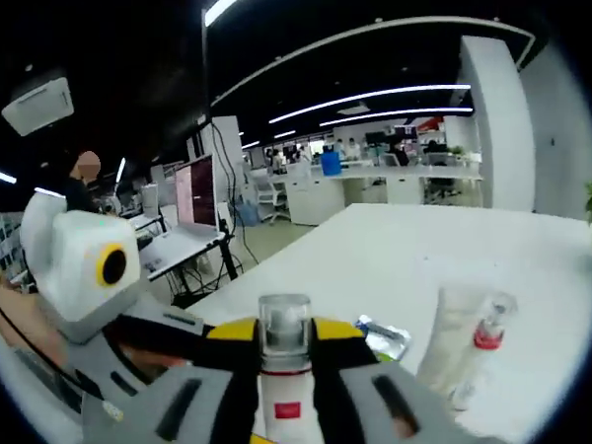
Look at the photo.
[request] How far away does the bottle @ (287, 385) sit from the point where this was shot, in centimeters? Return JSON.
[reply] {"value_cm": 8}
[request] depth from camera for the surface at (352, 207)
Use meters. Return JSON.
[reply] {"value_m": 1.14}
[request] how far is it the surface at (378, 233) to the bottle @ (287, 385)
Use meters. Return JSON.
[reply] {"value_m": 0.72}
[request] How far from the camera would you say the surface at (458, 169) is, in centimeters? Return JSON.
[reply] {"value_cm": 219}
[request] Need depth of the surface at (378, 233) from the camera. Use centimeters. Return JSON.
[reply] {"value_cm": 73}
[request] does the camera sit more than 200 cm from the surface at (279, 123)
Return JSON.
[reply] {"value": true}
